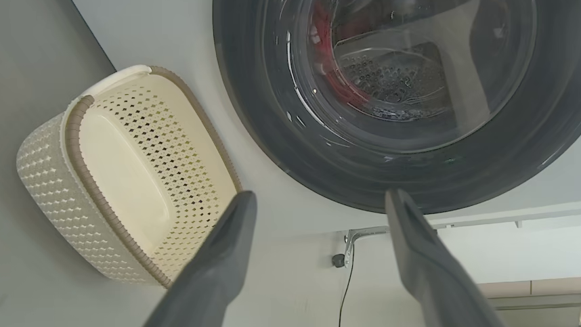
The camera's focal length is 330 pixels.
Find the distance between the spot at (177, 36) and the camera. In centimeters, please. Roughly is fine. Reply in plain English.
The depth of the spot at (177, 36) is 43 cm.
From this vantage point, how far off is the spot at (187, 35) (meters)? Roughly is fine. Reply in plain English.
The spot at (187, 35) lies at roughly 0.42 m from the camera.
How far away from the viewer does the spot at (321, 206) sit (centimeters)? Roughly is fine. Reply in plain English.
Looking through the camera, the spot at (321, 206) is about 54 cm away.
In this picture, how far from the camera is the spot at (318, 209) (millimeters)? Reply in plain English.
In this image, the depth of the spot at (318, 209) is roughly 538 mm.
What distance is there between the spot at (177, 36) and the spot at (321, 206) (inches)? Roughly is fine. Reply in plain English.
Straight-line distance, the spot at (177, 36) to the spot at (321, 206): 13 in.
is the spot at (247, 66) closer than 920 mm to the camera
yes
